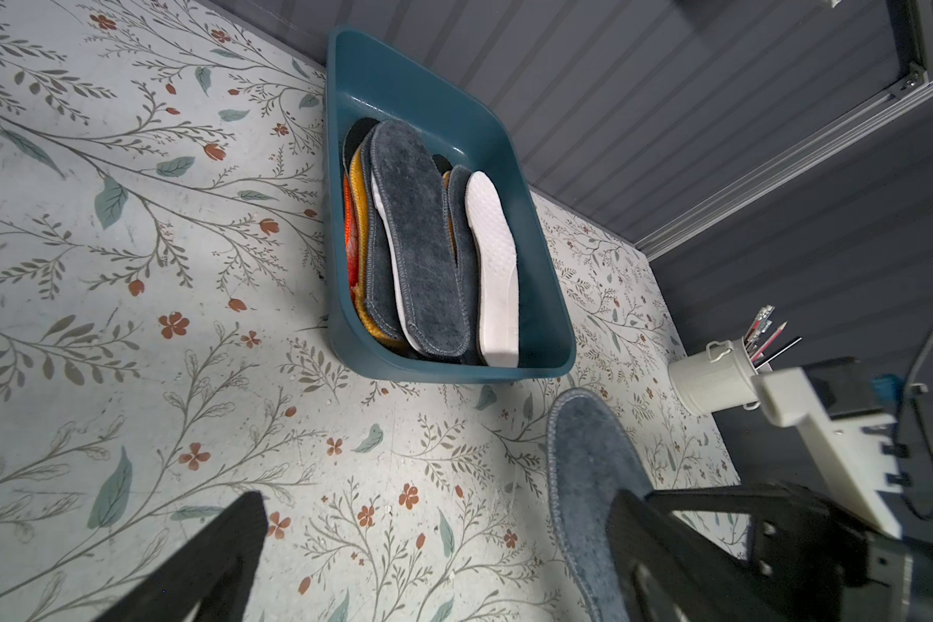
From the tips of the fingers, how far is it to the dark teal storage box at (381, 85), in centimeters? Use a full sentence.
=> The gap between the jaw tips and the dark teal storage box at (381, 85) is about 43.9 cm.
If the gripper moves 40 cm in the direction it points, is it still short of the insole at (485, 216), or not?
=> no
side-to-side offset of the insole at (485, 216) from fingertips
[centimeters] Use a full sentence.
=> I need to move sideways to line up with the insole at (485, 216), and the move is 5.6 cm right.
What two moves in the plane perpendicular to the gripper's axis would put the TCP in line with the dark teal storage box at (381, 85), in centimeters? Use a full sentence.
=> The sideways and vertical offset from the gripper's axis to the dark teal storage box at (381, 85) is 6.3 cm left and 12.5 cm up.
